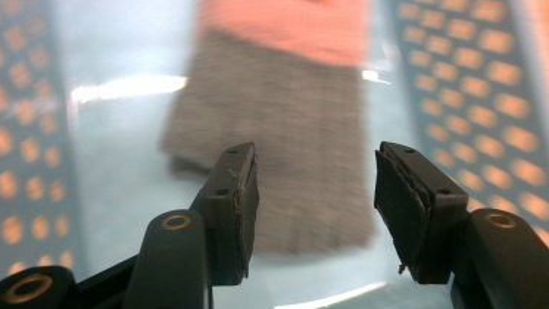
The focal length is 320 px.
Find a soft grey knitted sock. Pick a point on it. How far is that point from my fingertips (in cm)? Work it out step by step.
Where the fingertips would meet: at (310, 161), depth ≈ 10.8 cm
Soft grey knitted sock: at (264, 97), depth ≈ 19.1 cm
Forward = object depth − fingertip depth = 19.1 − 10.8 = 8.3 cm
Right of the fingertips ≈ -2.4 cm
Down from the fingertips ≈ -4.2 cm
Straight-line distance = √(forward² + right² + down²) = √(8.3² + (-2.4)² + (-4.2)²) = 9.6 cm
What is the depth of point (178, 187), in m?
0.171
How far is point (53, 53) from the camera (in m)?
0.163
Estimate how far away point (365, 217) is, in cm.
19.9
